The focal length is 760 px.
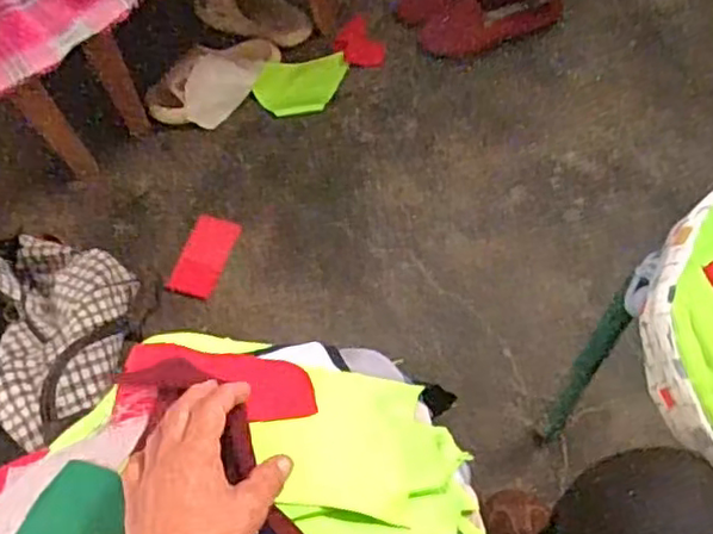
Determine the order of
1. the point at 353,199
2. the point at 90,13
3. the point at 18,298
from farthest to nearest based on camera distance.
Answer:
the point at 353,199, the point at 18,298, the point at 90,13

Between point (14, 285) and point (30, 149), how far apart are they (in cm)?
25.3

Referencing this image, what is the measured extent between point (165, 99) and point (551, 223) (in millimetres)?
626

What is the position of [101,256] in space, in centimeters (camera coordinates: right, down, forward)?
(-34.7, -1.4, 103.8)

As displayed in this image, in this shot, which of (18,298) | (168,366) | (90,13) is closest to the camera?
(168,366)

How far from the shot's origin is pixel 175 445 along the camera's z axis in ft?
1.522

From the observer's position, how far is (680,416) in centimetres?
46.1

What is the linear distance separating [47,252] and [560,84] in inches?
31.91

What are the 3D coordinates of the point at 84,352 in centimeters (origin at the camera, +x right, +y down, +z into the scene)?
(-33.6, 10.5, 93.7)

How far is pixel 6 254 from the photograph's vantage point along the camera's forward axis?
1.060 meters

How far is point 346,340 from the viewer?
1027 mm

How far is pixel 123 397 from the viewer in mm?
591

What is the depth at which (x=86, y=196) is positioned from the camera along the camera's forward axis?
3.867 feet

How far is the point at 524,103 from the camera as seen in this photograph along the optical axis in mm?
1191

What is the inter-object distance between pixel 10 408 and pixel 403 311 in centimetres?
50.1

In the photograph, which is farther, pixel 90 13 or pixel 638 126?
pixel 638 126

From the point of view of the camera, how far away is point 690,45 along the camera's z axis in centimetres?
121.6

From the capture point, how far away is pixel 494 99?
120.6 centimetres

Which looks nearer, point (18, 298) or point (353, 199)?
point (18, 298)

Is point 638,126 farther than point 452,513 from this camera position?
Yes

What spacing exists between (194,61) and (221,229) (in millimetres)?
286

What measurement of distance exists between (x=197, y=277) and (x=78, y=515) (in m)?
0.579

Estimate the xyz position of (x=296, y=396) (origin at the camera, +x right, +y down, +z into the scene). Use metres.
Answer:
(-0.045, 0.096, 0.565)
